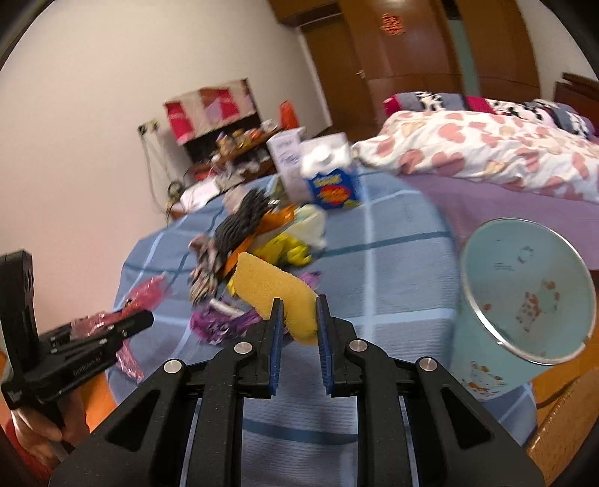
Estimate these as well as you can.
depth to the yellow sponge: 126 mm
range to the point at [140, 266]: 400 mm
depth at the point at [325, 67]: 2995 mm
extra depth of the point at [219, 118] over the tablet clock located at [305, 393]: Tablet clock not found
